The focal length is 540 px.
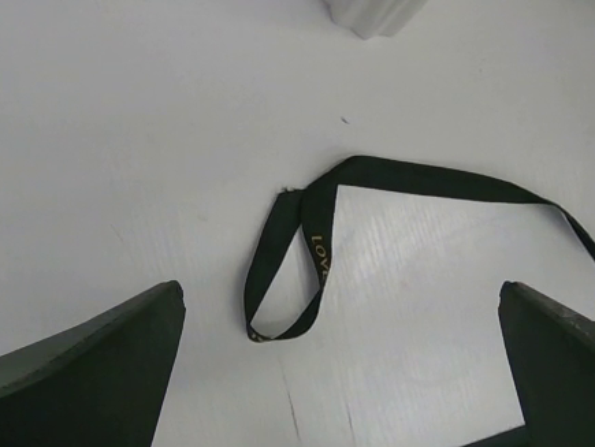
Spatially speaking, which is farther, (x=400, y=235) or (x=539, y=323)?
(x=400, y=235)

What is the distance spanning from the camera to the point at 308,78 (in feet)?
1.337

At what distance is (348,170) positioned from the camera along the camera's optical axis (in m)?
0.402

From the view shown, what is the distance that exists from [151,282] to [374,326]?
0.543ft

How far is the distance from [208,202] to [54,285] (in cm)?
11.4

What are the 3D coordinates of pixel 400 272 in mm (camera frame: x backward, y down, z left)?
(-412, 38, -80)

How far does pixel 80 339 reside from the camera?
103 mm

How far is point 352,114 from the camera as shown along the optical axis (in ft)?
1.352

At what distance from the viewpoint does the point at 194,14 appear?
1.297 ft

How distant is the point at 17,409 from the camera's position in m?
0.079

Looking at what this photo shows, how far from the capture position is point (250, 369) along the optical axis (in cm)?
38.8

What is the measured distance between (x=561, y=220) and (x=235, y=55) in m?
0.298

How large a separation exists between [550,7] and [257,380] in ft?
1.295

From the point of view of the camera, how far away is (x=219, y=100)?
395mm

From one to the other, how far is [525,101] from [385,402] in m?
0.274

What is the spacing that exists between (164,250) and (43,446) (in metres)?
0.302

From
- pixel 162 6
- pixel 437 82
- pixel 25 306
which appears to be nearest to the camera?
pixel 25 306

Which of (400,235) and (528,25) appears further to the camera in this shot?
(528,25)

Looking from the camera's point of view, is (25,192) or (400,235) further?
(400,235)

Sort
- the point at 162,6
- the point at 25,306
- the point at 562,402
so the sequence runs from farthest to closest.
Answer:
the point at 162,6, the point at 25,306, the point at 562,402

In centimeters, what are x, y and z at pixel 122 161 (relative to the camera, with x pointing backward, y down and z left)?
(-38.1, -4.2, 12.0)

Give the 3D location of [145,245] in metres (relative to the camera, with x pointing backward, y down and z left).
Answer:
(-0.381, 0.015, 0.104)

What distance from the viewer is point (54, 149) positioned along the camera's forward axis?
37.4 centimetres
